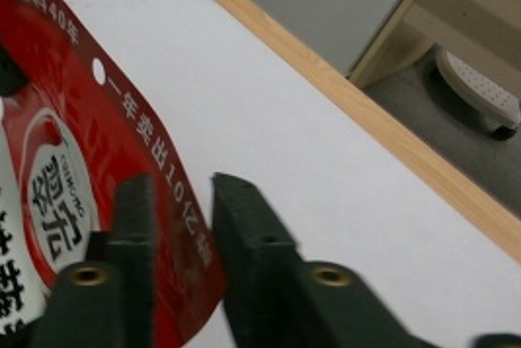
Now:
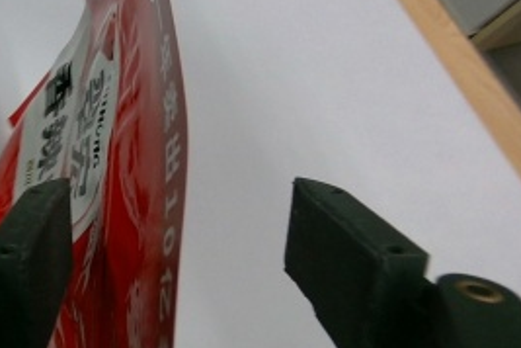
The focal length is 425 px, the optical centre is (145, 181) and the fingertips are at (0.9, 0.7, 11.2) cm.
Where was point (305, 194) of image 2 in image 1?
[217, 189]
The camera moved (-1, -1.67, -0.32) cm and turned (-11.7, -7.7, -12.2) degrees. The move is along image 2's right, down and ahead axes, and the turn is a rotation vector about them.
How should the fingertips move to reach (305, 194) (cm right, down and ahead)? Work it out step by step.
In image 1: (217, 189)
Lens distortion: small
Corrected for the turn = (217, 189) rotated by (11.7, 7.7, 12.2) degrees = (285, 123)
Parallax in y = 123 - 194 = -71 px
Pixels from centre = 123 - 181 = -58 px
Depth = (focal length * move down - pixels from centre * move ahead) / parallax = (425 * (-1.67) - (-58) * (-0.32)) / (-71) = (-709.75 - 18.56) / (-71) = -728.31 / (-71) = 10.3 cm
Right of the camera = (x - centre x) * depth / focal length = (305 - 145) * 10.3 / 425 = 3.9 cm
Down from the camera = (y - centre y) * depth / focal length = (194 - 181) * 10.3 / 425 = 0.3 cm
From the fingertips = (right, down, depth) - fingertips = (3.9, 0.3, 10.3) - (0.9, 0.7, 11.2) = (3.0, -0.4, -0.9) cm
Between the fingers? maybe
